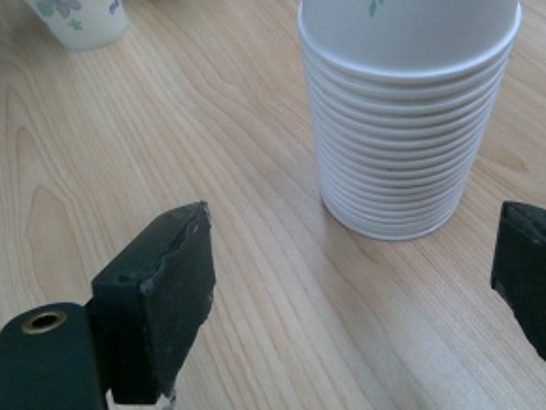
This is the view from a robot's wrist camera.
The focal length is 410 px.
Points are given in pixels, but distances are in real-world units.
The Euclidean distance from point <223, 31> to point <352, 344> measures 245mm.
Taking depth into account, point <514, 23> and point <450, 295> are 109mm apart.
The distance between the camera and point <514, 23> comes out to 115mm.
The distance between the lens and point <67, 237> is 226mm.
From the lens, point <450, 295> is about 170mm away.
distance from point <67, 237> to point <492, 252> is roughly 211mm
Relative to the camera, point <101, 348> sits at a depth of 70mm.
